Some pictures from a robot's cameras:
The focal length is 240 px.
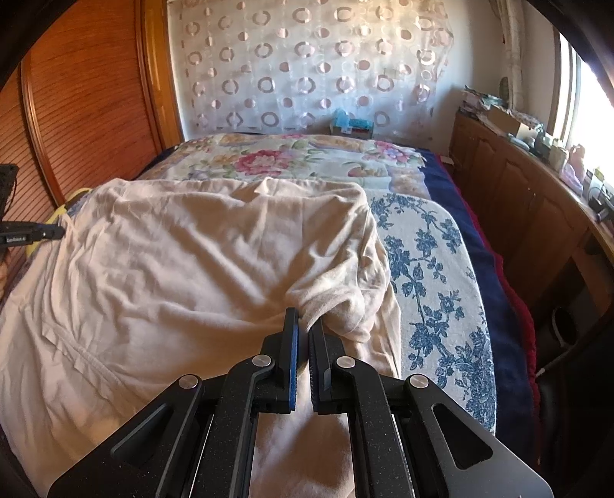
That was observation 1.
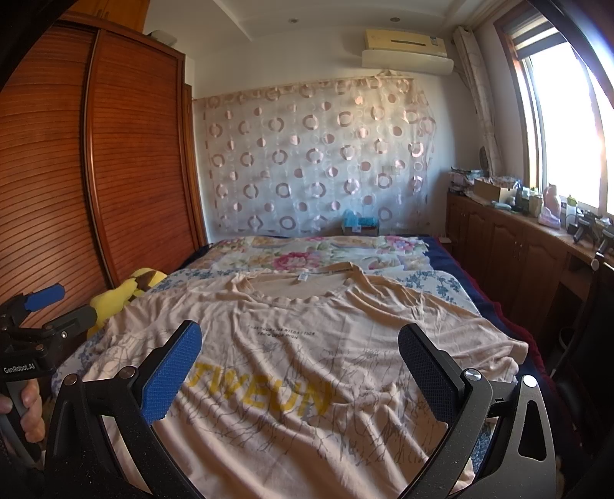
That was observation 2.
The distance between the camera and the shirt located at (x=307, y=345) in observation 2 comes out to 301 millimetres.
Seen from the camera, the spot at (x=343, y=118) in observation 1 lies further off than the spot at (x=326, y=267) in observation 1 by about 1455 millimetres.
